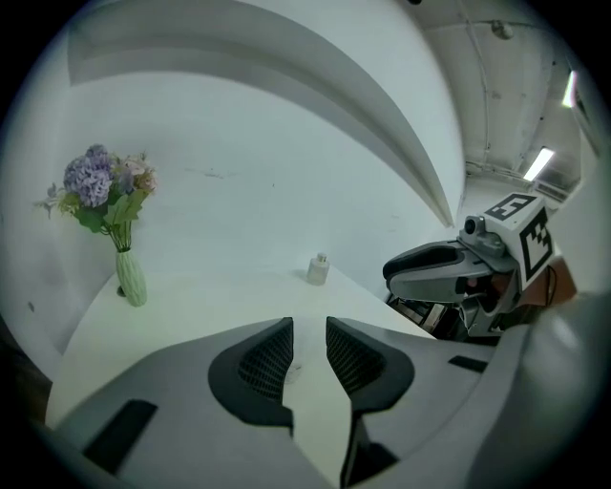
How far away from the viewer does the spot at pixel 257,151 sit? 364 millimeters.
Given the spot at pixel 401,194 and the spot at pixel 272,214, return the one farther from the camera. The spot at pixel 401,194.
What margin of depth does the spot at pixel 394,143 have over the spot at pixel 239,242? 229 millimeters.
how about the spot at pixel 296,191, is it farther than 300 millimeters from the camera Yes.
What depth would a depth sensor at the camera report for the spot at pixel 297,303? 372 millimeters.
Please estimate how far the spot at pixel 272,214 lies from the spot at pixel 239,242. 139 millimeters.
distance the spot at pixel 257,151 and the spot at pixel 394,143 783 millimeters.
